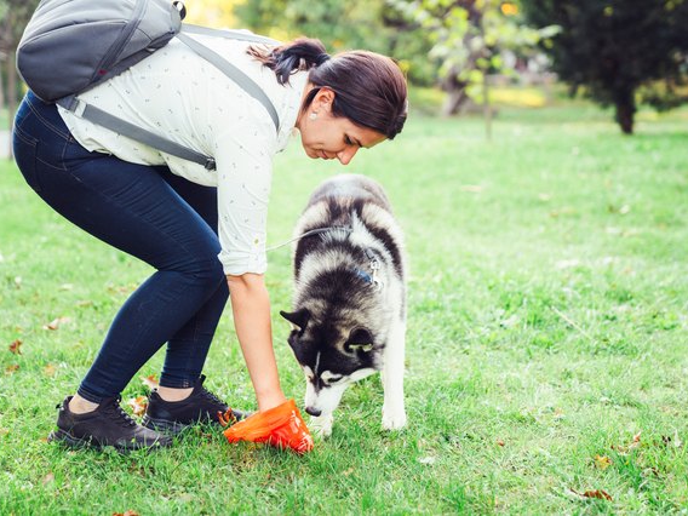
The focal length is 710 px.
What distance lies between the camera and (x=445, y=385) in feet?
11.8

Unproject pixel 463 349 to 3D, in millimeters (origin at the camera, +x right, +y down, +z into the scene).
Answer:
(682, 523, 4085)

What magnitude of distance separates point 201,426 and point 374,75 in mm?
1660

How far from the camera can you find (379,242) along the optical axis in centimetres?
363

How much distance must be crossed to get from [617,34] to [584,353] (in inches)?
435

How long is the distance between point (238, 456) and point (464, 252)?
3.53 metres

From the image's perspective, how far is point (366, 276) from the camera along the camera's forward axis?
10.6 ft

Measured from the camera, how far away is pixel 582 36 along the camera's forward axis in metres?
13.3

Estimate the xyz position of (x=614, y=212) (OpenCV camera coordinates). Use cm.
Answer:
(277, -46, 732)

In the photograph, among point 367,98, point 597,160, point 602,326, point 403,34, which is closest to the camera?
point 367,98

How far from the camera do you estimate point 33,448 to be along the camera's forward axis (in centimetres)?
290

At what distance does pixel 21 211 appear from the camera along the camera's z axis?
7392mm

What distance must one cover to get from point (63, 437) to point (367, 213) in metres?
1.81

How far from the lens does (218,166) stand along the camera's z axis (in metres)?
2.40

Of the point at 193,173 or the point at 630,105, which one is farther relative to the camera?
the point at 630,105

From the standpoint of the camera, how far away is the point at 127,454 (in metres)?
2.85

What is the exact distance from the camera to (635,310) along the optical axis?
4.53 m

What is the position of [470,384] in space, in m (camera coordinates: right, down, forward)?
(0.63, 0.63, 3.56)

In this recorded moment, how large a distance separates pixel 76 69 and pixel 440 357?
8.06 feet

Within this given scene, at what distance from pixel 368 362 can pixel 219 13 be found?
25822 mm

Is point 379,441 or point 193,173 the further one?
point 379,441

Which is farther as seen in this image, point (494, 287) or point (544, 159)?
point (544, 159)

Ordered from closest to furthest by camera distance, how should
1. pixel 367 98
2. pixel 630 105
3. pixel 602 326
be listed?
pixel 367 98
pixel 602 326
pixel 630 105
